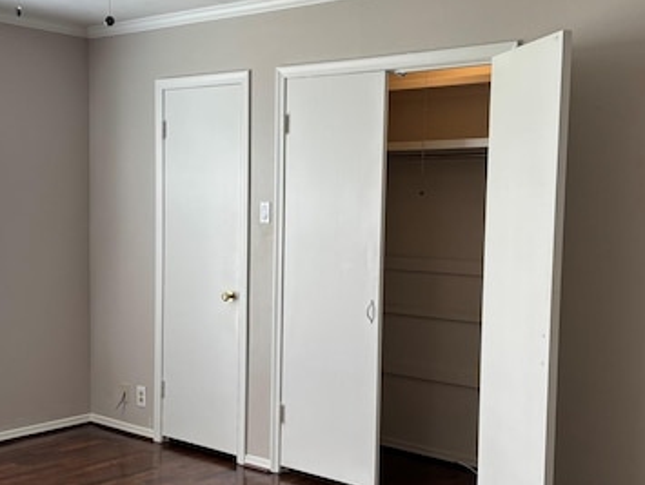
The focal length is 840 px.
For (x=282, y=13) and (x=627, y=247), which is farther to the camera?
(x=282, y=13)

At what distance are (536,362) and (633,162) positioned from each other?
2.89 ft

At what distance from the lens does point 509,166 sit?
11.3ft

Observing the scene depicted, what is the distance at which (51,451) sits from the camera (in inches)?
191

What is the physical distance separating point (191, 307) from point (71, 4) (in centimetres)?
181

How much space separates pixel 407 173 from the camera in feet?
16.6

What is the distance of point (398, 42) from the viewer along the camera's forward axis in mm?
4022

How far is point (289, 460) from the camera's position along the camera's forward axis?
4466mm

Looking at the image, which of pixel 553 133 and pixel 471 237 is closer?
pixel 553 133

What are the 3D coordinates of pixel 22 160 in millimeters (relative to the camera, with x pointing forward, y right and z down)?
(5045, -1794, -488)

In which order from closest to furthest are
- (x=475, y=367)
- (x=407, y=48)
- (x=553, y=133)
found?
(x=553, y=133), (x=407, y=48), (x=475, y=367)

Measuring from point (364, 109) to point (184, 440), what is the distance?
88.5 inches

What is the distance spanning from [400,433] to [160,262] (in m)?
1.77

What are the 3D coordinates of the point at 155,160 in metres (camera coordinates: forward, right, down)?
(5.06, -1.00, -0.49)

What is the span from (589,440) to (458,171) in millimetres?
1896

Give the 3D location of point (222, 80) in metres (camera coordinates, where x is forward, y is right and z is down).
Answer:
(4.70, -0.56, -0.90)

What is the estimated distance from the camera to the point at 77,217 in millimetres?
5382

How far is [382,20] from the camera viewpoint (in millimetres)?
4074

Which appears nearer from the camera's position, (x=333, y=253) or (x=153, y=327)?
(x=333, y=253)

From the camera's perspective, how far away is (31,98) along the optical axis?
16.7 ft

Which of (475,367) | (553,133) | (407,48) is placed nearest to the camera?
(553,133)

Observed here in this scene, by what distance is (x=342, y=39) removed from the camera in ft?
13.8

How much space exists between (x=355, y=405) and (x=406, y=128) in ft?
5.87
